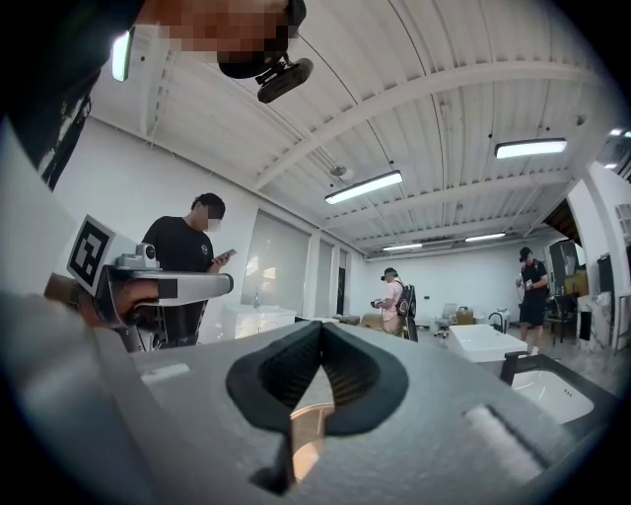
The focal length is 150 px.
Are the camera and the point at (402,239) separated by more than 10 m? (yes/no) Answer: no
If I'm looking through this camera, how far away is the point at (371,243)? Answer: ~4.91 m
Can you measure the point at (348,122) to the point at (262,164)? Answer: ~1.55 m
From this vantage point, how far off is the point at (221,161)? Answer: ~2.10 m
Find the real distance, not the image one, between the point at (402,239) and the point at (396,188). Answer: ~2.35 m
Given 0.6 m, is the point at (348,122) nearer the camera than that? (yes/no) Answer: no
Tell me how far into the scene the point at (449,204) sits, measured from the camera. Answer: ~2.56 m
